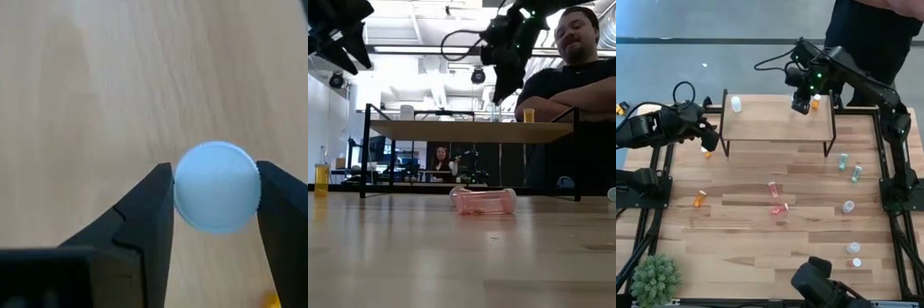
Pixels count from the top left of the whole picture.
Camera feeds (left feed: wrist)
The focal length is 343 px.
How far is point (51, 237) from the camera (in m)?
0.173
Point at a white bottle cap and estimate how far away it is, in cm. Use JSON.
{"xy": [217, 186], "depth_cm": 10.0}
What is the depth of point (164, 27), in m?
0.180
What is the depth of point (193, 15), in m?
0.180
